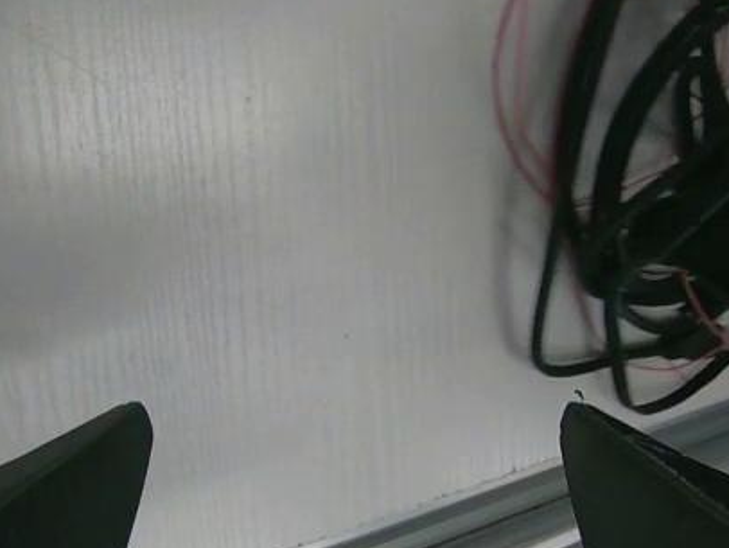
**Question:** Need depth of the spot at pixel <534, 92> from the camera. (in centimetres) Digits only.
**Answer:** 26.4

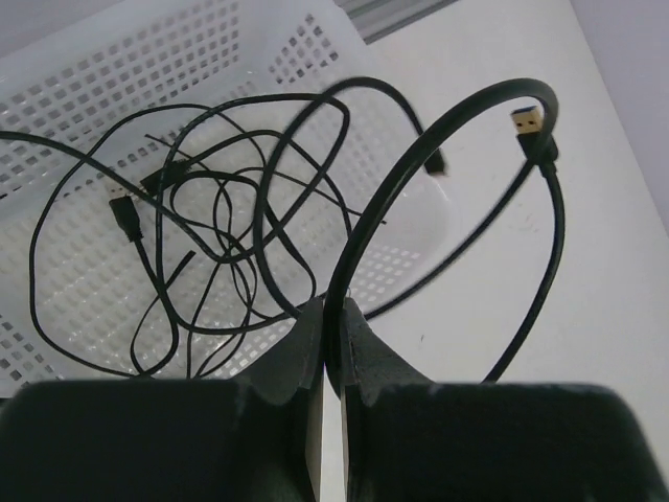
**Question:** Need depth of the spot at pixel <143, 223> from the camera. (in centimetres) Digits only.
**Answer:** 34.1

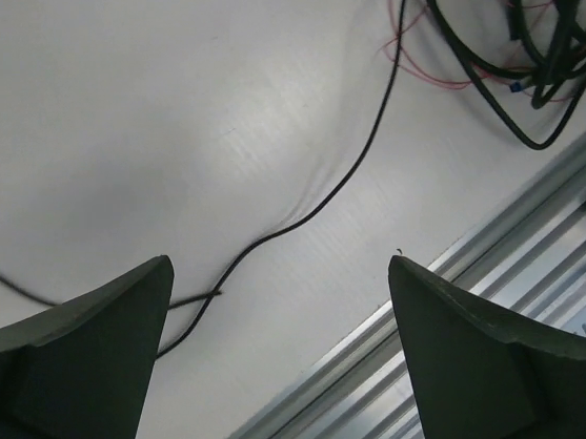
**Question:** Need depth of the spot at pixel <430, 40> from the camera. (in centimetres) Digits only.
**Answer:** 29.6

